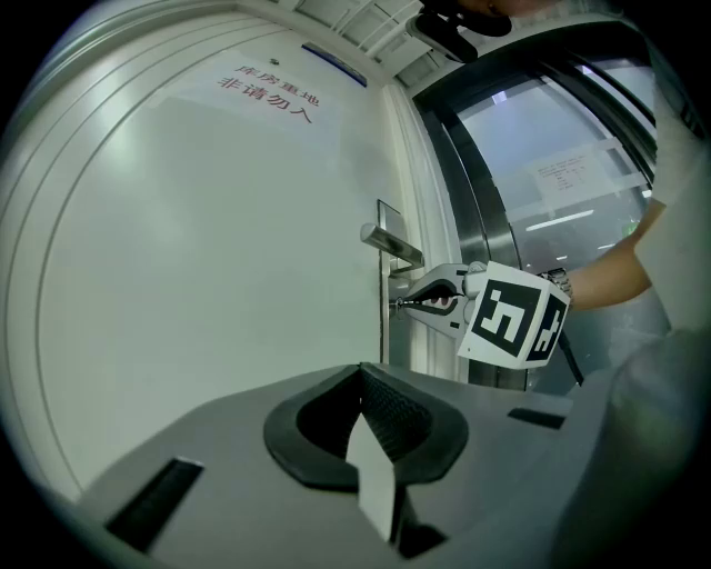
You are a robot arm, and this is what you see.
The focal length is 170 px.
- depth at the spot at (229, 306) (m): 0.134
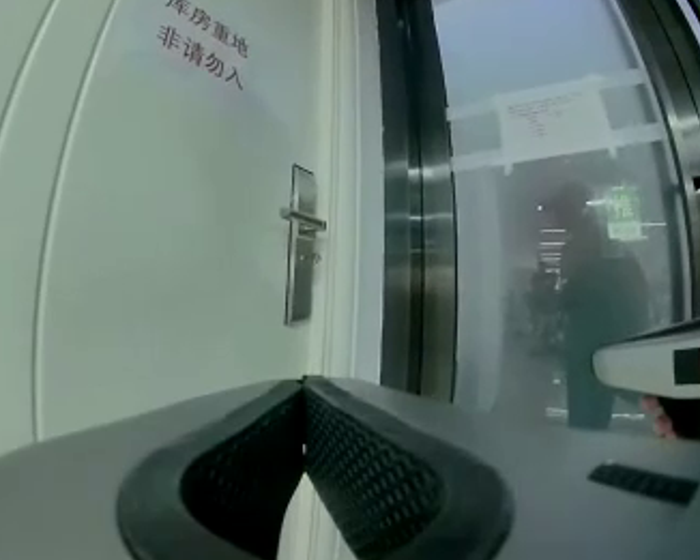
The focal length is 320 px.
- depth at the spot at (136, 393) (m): 0.384
